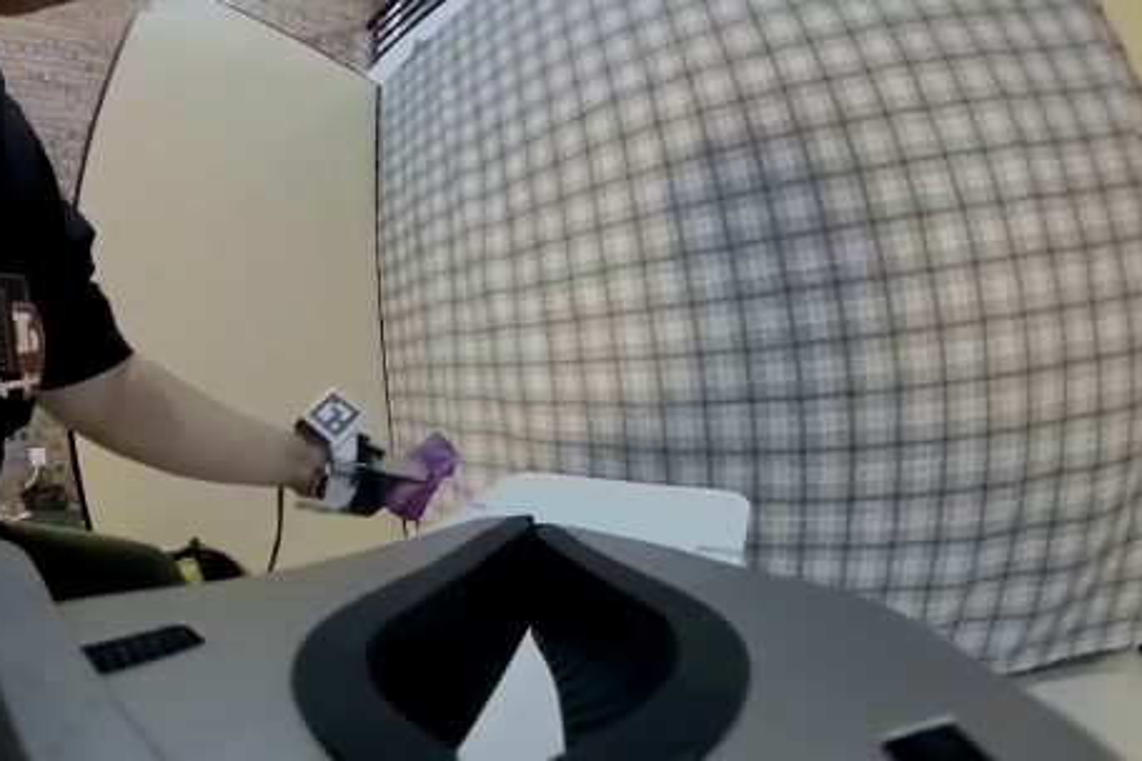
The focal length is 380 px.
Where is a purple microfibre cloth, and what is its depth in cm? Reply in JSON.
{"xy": [404, 499], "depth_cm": 48.2}
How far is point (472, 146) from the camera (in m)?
0.918
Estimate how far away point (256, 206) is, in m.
0.852
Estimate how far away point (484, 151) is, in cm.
88.8
